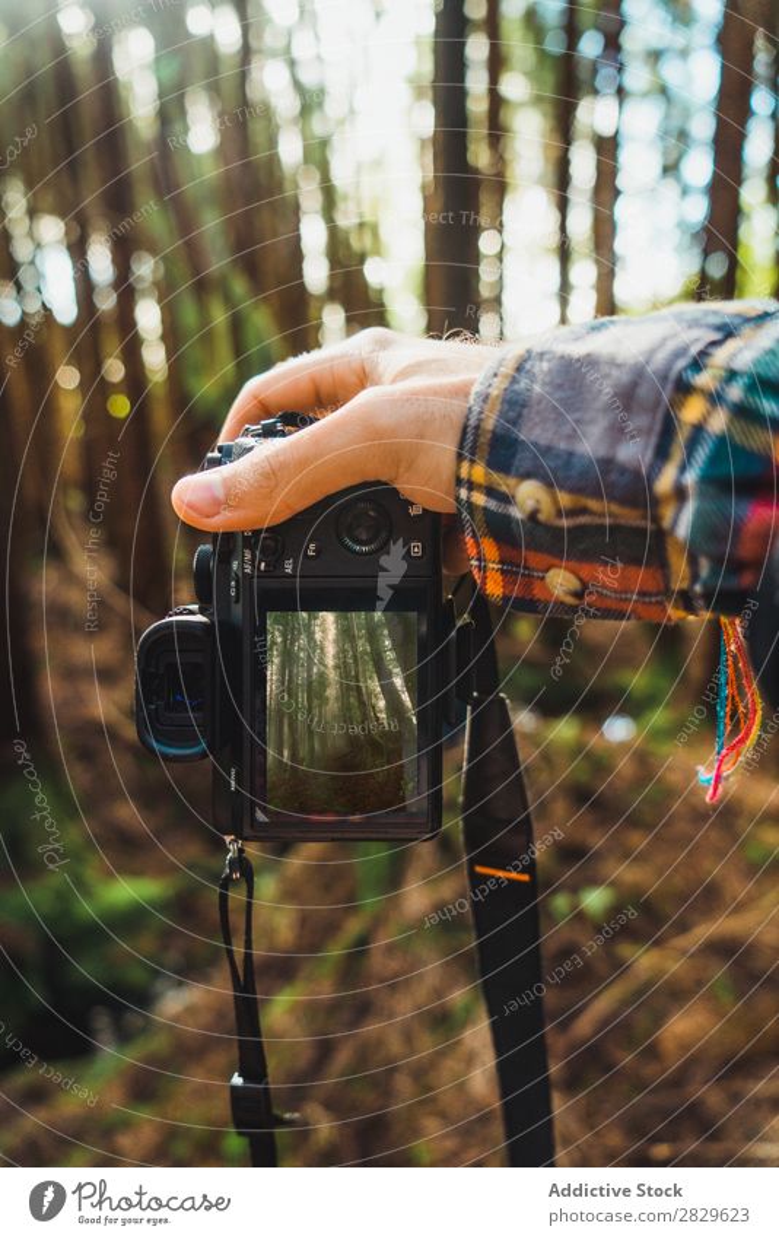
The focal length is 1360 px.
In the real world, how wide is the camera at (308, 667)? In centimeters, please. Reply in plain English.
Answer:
The physical width of the camera at (308, 667) comes out to 12 centimeters.
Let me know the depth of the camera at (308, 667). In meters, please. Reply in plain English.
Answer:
In camera coordinates, the camera at (308, 667) has a depth of 0.41 meters.
